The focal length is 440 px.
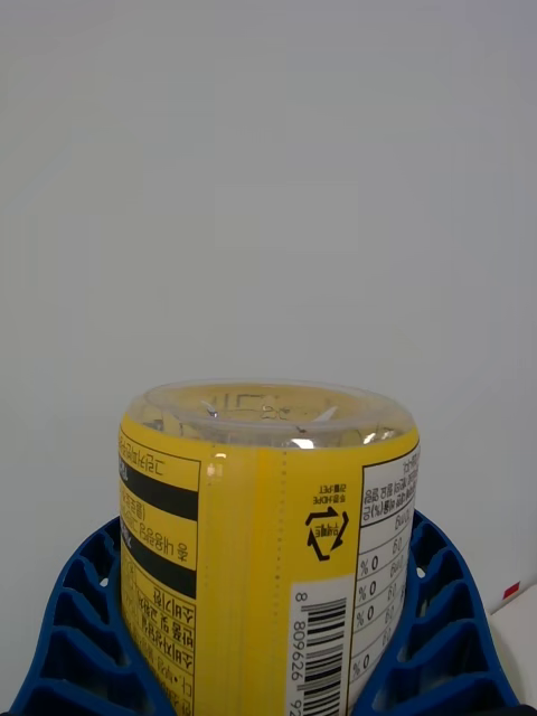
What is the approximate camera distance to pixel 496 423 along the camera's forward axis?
528 mm

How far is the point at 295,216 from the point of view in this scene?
0.38 meters

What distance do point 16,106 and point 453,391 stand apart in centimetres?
46.8

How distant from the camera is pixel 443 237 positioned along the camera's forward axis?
1.457 feet

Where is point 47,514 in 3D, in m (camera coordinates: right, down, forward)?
(-0.156, 0.109, 0.311)

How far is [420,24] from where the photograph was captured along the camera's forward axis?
40.3 cm

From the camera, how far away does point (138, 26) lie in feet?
0.99

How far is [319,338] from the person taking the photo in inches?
15.99

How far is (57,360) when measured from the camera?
0.29 meters

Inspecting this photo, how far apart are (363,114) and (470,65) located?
137 millimetres

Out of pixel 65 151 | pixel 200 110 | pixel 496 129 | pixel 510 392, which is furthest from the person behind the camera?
pixel 510 392

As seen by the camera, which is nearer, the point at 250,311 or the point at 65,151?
the point at 65,151

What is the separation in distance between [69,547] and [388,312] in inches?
13.58

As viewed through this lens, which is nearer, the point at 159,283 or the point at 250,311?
the point at 159,283

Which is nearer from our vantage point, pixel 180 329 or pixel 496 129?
pixel 180 329

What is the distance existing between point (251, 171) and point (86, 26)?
5.64 inches

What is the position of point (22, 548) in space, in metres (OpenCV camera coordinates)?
(-0.172, 0.132, 0.306)

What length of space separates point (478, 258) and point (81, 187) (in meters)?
0.39

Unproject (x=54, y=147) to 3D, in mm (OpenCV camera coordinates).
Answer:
(-141, -141, 289)

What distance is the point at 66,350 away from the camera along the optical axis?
297 mm

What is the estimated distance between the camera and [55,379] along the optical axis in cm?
29.6

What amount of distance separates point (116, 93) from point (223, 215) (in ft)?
0.36

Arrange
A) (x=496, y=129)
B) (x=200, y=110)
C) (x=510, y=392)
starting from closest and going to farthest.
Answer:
(x=200, y=110)
(x=496, y=129)
(x=510, y=392)
